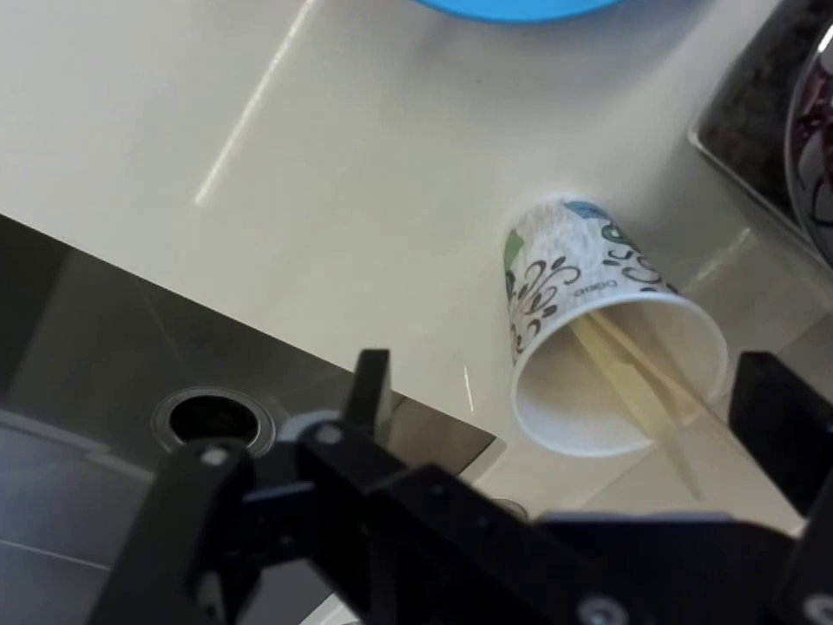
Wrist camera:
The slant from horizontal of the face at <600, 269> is 83 deg.
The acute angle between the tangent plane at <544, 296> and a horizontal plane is 81 deg.
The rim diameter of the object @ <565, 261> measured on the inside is 7.8 cm.
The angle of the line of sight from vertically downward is 37 deg.
